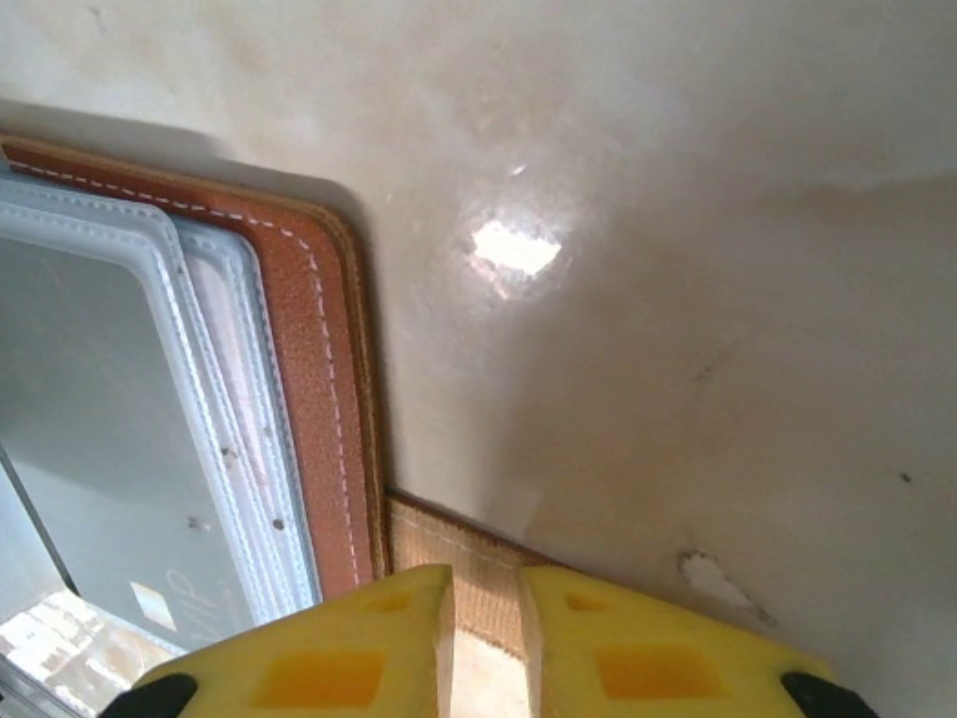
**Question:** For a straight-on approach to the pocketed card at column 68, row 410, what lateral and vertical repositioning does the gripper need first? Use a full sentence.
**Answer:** Relative to where the gripper currently aims, the pocketed card at column 68, row 410 lies 64 millimeters to the left and 14 millimeters up.

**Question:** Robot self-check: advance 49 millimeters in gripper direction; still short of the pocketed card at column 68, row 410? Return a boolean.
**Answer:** false

